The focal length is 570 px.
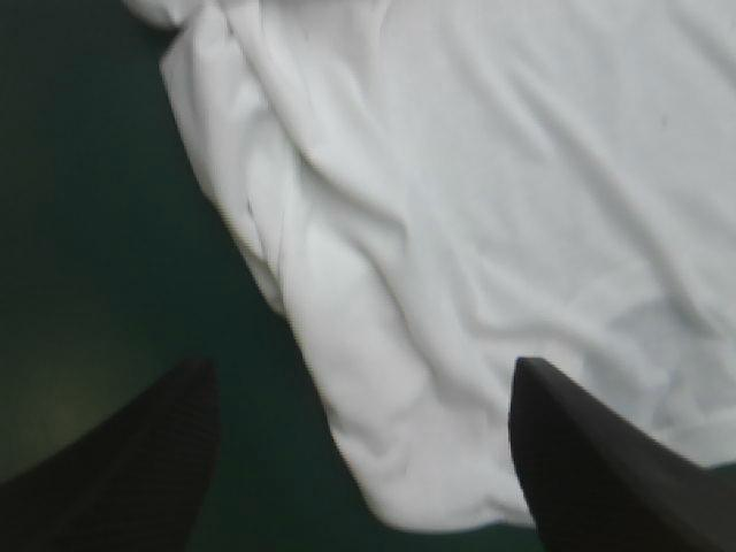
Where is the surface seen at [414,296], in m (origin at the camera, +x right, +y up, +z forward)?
(0.026, -0.024, 0.283)

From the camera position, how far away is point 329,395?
268mm

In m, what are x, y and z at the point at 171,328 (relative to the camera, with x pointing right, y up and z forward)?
(-0.094, -0.040, 0.280)

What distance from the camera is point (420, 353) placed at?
11.38 inches

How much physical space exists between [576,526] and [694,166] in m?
0.290

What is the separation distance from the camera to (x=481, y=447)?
0.294 meters

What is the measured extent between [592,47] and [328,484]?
272 millimetres

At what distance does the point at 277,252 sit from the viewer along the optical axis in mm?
263

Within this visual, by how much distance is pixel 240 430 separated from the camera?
0.923 feet

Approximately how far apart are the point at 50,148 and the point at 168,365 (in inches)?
4.71

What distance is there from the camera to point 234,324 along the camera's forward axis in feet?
0.931

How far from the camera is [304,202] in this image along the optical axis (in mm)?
268

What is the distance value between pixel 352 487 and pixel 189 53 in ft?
0.763

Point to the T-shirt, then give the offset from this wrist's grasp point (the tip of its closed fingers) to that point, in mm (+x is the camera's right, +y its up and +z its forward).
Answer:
(483, 173), offset (62, 71, 179)

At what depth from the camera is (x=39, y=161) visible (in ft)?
0.910

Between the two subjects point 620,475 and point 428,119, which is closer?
point 620,475
